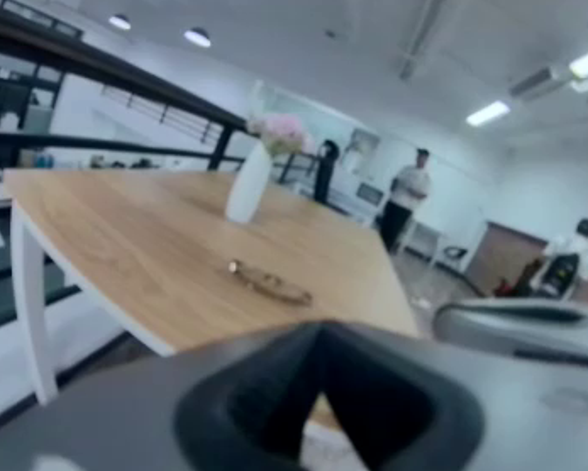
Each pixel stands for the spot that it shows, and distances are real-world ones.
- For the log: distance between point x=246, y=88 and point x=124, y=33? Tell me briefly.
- They're about 11.7 feet apart.
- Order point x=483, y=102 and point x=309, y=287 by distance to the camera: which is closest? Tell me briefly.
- Closer: point x=309, y=287
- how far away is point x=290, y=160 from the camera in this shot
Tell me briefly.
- Close to 7.9 feet.
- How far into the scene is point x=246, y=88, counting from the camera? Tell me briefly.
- Point x=246, y=88 sits about 15.8 feet away.
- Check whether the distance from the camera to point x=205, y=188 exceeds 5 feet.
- No
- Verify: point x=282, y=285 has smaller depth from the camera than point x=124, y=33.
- Yes
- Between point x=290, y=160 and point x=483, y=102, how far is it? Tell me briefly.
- Just about 13.6 feet.
